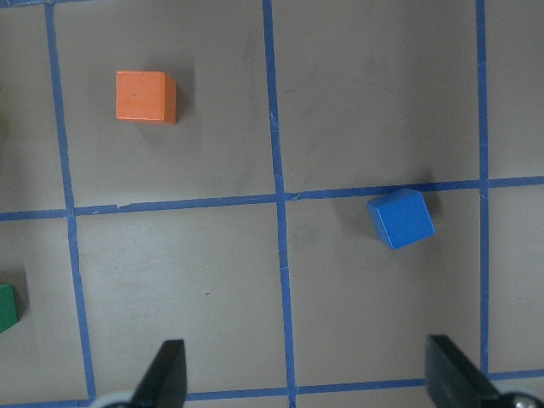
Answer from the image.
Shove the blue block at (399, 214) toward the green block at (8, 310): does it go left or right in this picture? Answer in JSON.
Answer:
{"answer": "left"}
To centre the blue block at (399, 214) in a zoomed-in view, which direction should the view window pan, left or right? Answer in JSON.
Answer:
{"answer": "right"}
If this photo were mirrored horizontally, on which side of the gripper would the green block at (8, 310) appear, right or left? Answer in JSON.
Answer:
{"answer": "right"}
